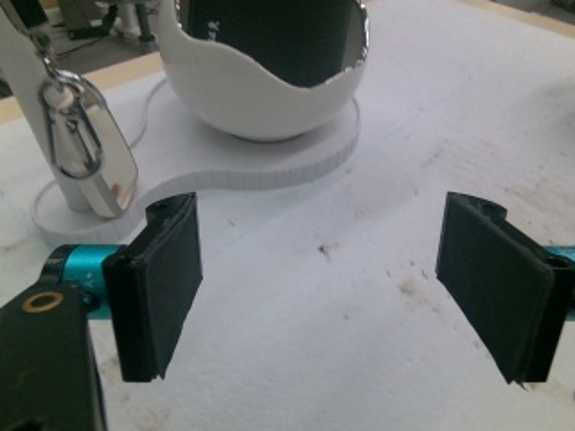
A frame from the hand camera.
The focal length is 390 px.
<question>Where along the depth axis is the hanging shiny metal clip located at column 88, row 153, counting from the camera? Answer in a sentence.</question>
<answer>The hanging shiny metal clip located at column 88, row 153 appears at a camera distance of 0.19 m.</answer>
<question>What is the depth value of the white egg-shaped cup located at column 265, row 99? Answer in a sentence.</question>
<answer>The distance between the lens and the white egg-shaped cup located at column 265, row 99 is 0.22 m.</answer>
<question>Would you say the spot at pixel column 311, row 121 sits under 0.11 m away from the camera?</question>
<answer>No.</answer>
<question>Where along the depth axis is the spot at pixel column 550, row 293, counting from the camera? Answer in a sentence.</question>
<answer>The estimated depth of the spot at pixel column 550, row 293 from the camera is 0.07 m.</answer>
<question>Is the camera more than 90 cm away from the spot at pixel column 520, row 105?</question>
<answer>No.</answer>
